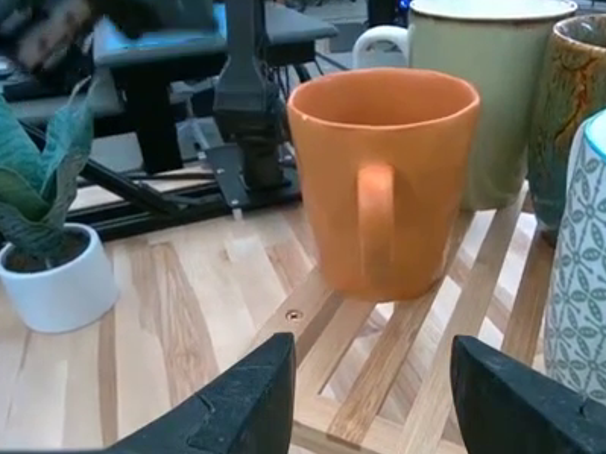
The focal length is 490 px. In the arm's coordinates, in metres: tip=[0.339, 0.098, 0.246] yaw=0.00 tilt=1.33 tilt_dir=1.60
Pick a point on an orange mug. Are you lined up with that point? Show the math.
Orange mug: at (383, 178)
Spot straight below the gripper: below the picture
Gap right in the picture ≈ 0.010 m
Gap up in the picture ≈ 0.102 m
Picture right, in the arm's axes = (cos(yaw), sin(yaw)) = (cos(0.00), sin(0.00)) = (1.000, 0.000)
Picture up, in the arm's axes = (-sin(yaw), cos(yaw)) = (0.000, 1.000)
Move = gap right × picture right + gap up × picture up = 0.010 × (1.000, 0.000) + 0.102 × (0.000, 1.000) = (0.010, 0.102) m
Target = tip + move = (0.339, 0.098) + (0.010, 0.102) = (0.349, 0.200) m
Distance to move = √(0.010² + 0.102²) = 0.102 m
Lined up (within 0.02 m)? 0.102 ≥ 0.02, so no
